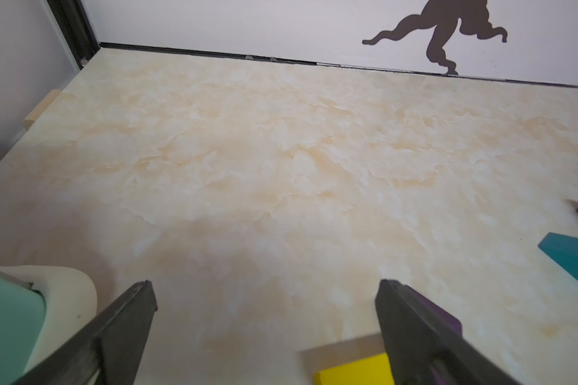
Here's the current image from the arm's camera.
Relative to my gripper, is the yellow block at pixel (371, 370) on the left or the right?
Right.
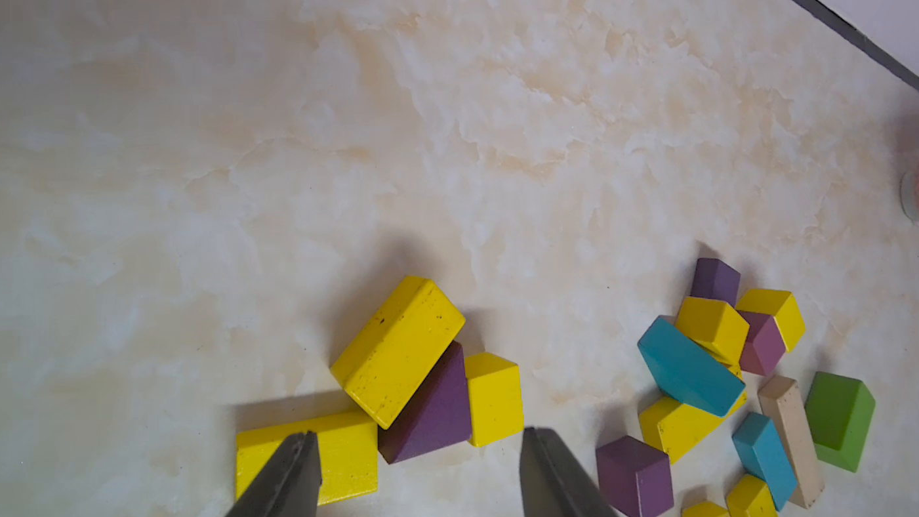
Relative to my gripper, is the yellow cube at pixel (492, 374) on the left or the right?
Right.
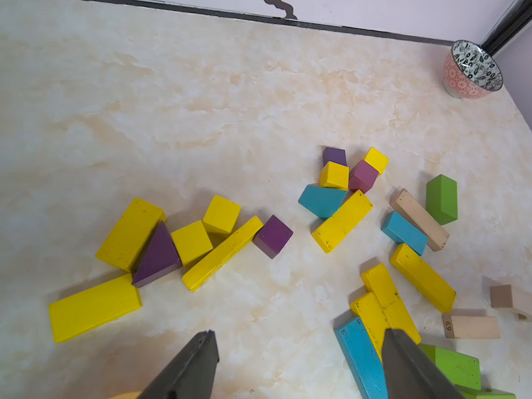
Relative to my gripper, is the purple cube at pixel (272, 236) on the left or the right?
Left.
